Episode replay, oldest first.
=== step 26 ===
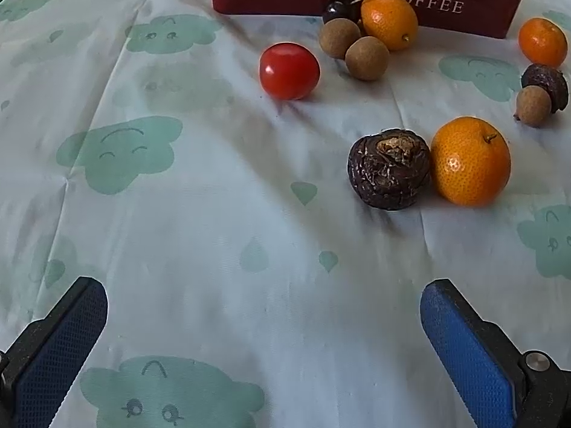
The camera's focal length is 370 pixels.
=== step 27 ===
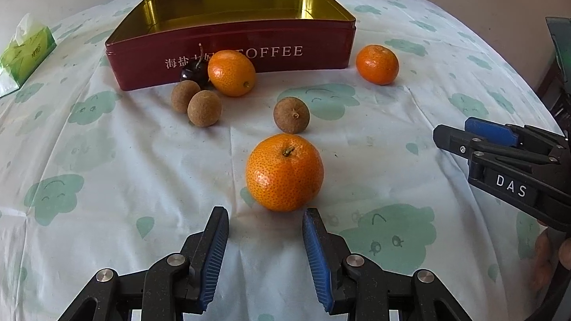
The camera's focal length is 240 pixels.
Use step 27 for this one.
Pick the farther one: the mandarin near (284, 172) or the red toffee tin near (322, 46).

the red toffee tin

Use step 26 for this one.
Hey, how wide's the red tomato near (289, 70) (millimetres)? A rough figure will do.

31 millimeters

